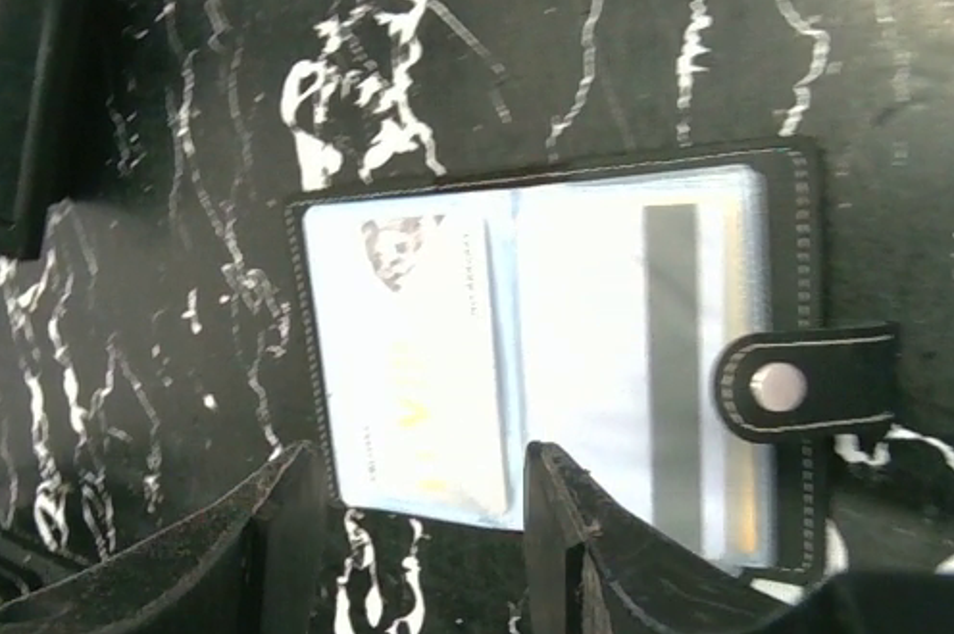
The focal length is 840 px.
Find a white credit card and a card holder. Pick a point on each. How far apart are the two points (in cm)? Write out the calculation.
White credit card: at (397, 252), depth ≈ 23.7 cm
Card holder: at (531, 304), depth ≈ 21.6 cm
Gap in the image plane ≈ 4.0 cm
Depth gap = 23.7 − 21.6 = 2.1 cm
Total distance = √(gap in the image plane² + depth gap²) = √(4.0² + 2.1²) = 4.5 cm
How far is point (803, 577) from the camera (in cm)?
19.8
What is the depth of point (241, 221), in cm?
28.7
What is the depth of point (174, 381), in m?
0.33
